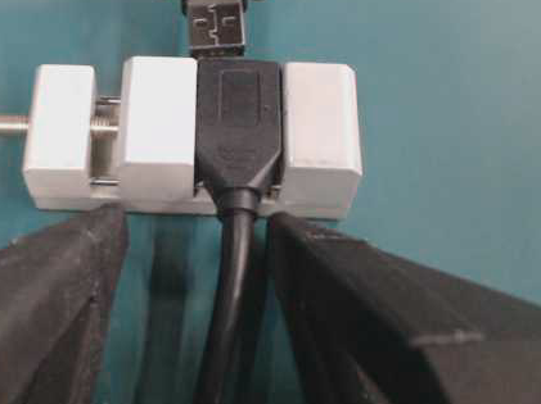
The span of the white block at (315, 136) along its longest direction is 29 mm.
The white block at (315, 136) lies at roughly 146 mm from the camera.
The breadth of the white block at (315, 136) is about 13 mm.
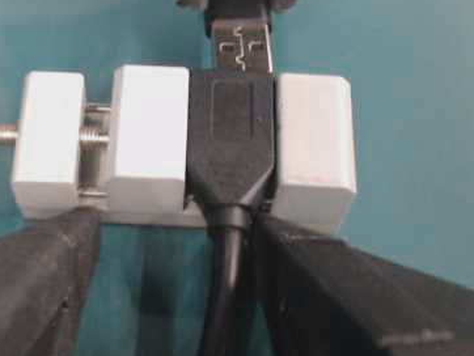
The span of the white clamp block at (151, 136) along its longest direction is 27 mm.
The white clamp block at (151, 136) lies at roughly 149 mm from the camera.
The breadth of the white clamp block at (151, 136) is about 14 mm.
